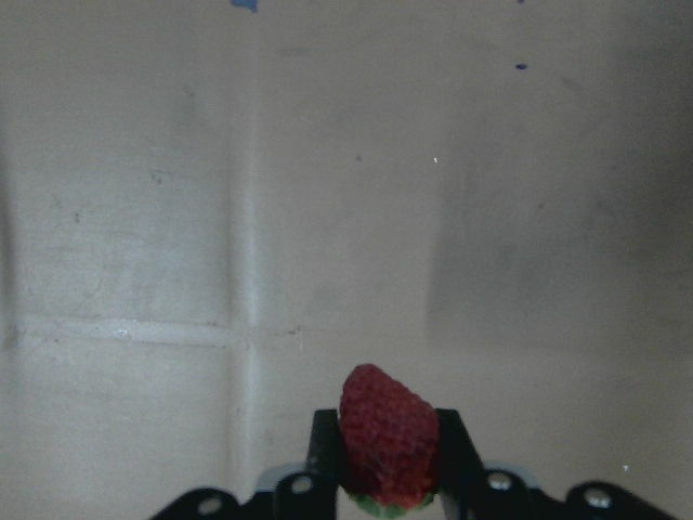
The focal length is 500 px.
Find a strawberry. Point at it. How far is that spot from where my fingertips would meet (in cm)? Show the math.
Where the fingertips would meet: pixel (386, 442), depth ≈ 16.0 cm
Strawberry: pixel (388, 425), depth ≈ 13.6 cm
Ahead = object depth - fingertip depth = 13.6 - 16.0 = -2.4 cm
Right of the fingertips ≈ -0.1 cm
Down from the fingertips ≈ -1.4 cm
Distance = √(ahead² + right² + down²) = √((-2.4)² + (-0.1)² + (-1.4)²) = 2.8 cm
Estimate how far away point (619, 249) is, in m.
0.209
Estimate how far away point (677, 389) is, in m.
0.222
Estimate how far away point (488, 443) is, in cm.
22.9
